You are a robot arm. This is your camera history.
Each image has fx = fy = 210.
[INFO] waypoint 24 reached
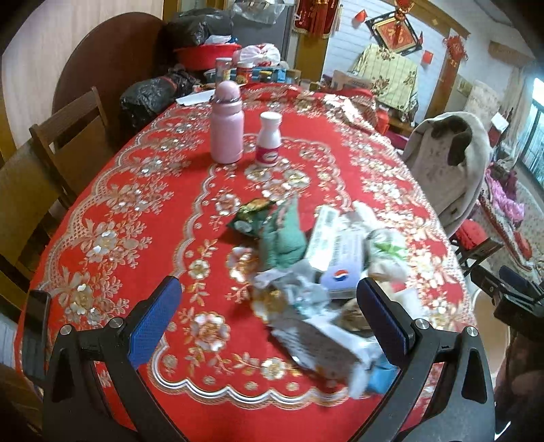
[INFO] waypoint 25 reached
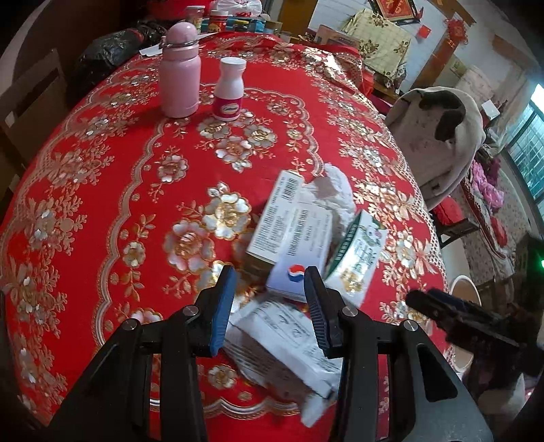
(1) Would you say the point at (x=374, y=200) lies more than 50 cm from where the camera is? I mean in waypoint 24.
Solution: No
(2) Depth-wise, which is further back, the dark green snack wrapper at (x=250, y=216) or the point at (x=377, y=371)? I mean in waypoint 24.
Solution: That's the dark green snack wrapper at (x=250, y=216).
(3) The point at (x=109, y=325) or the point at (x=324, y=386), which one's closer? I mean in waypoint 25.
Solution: The point at (x=324, y=386) is in front.
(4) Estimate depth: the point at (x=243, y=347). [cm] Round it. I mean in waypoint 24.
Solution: It's roughly 20 cm from the lens.
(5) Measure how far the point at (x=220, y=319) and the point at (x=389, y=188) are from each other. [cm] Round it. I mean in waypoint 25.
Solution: They're about 37 cm apart.
